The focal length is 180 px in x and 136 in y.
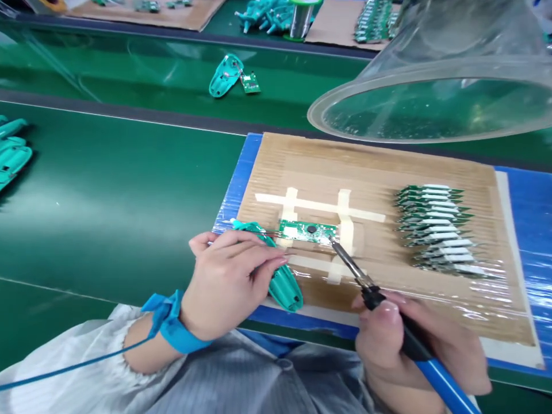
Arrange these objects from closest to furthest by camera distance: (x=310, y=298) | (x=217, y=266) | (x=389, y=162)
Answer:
(x=217, y=266), (x=310, y=298), (x=389, y=162)

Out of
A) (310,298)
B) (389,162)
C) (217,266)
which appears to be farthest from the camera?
(389,162)

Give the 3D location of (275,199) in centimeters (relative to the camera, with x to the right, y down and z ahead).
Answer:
(-0.2, -1.5, 25.7)

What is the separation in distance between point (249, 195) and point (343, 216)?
0.133 m

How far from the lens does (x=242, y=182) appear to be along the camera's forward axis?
0.886 feet

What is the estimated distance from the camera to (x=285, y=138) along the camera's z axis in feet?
0.964

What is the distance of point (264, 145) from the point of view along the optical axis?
0.935ft

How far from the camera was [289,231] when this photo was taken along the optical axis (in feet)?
0.741

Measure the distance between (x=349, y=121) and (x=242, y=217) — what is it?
0.212 metres

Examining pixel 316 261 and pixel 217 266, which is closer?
pixel 217 266

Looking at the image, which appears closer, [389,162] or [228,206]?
[228,206]

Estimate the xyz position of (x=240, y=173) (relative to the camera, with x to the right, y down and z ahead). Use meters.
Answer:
(-0.056, -0.071, 0.273)

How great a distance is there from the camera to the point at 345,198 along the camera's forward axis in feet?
0.893

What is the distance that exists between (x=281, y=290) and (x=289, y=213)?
0.119 metres

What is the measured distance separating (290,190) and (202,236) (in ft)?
0.491

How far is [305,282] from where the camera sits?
0.741 ft

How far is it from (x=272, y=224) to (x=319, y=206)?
74 mm

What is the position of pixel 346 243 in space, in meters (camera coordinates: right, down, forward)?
(0.084, 0.059, 0.235)

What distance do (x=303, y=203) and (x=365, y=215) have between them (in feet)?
0.280

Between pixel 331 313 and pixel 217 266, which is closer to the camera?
pixel 217 266

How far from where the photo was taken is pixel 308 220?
239mm

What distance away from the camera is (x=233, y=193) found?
26.1 centimetres

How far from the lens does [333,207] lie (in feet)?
0.867
